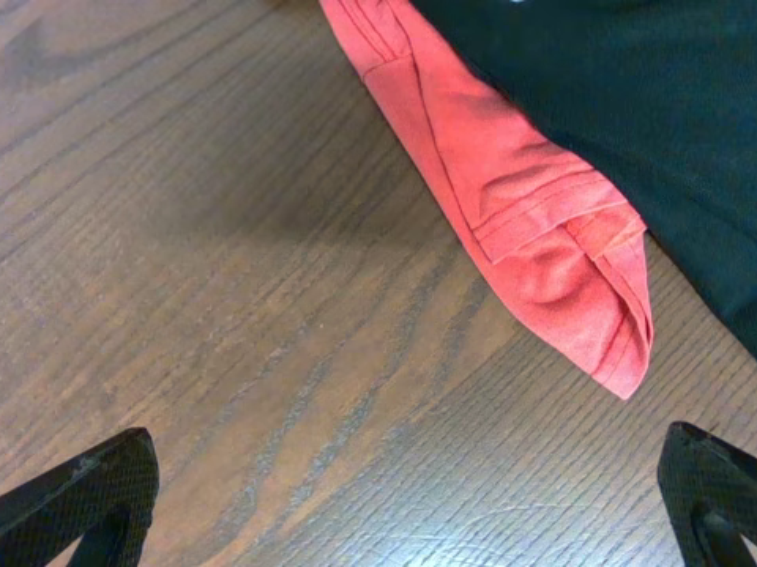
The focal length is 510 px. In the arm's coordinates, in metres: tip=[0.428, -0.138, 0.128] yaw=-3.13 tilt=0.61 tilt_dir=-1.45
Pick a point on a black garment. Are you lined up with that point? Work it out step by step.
Black garment: at (729, 101)
Spot straight below the gripper: (427, 412)
Error right in the picture ≈ 0.136 m
Error up in the picture ≈ 0.137 m
Picture right, in the arm's axes = (cos(yaw), sin(yaw)) = (cos(-3.13), sin(-3.13)) = (-1.000, -0.012)
Picture up, in the arm's axes = (-sin(yaw), cos(yaw)) = (0.012, -1.000)
Move = error right × picture right + error up × picture up = 0.136 × (-1.000, -0.012) + 0.137 × (0.012, -1.000) = (-0.134, -0.139) m
New position = tip + move = (0.428, -0.138) + (-0.134, -0.139) = (0.294, -0.277) m
Length of the move = √((-0.134)² + (-0.139)²) = 0.193 m
Lined up (within 0.02 m)? 0.193 ≥ 0.02, so no
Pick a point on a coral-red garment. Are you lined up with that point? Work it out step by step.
Coral-red garment: at (546, 222)
Spot straight below the gripper: (427, 412)
Error right in the picture ≈ 0.051 m
Error up in the picture ≈ 0.079 m
Picture right, in the arm's axes = (cos(yaw), sin(yaw)) = (cos(-3.13), sin(-3.13)) = (-1.000, -0.012)
Picture up, in the arm's axes = (-sin(yaw), cos(yaw)) = (0.012, -1.000)
Move = error right × picture right + error up × picture up = 0.051 × (-1.000, -0.012) + 0.079 × (0.012, -1.000) = (-0.050, -0.080) m
New position = tip + move = (0.428, -0.138) + (-0.050, -0.080) = (0.378, -0.218) m
Length of the move = √((-0.050)² + (-0.080)²) = 0.094 m
Lined up (within 0.02 m)? 0.094 ≥ 0.02, so no
